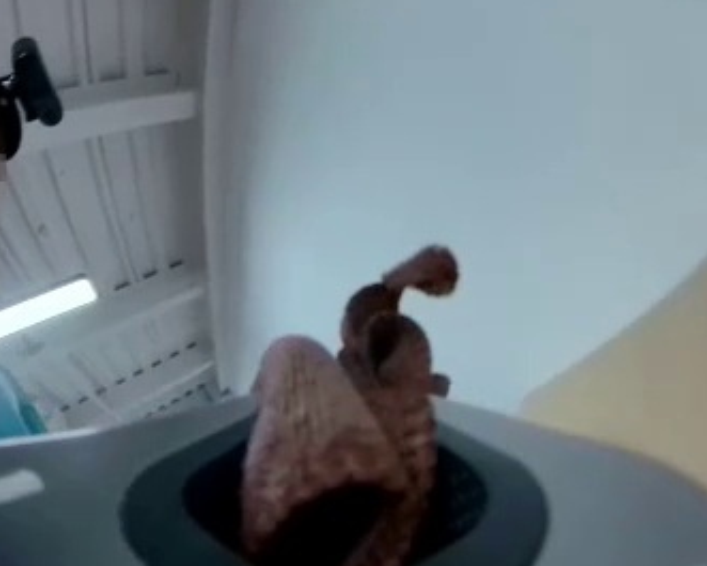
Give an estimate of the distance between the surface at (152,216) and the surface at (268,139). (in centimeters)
In the real scene, the surface at (152,216) and the surface at (268,139) are separated by 132.9 centimeters, point to point.
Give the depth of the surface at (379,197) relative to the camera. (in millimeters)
Measured from the camera, the surface at (379,197) is 1033 millimeters away.
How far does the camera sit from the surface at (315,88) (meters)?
The surface at (315,88) is at a depth of 0.994 meters.
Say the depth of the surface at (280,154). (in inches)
The surface at (280,154) appears at a camera distance of 50.9 inches.
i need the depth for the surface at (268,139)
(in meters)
The surface at (268,139) has a depth from the camera of 1.307 meters.
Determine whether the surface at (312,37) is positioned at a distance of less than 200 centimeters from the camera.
yes
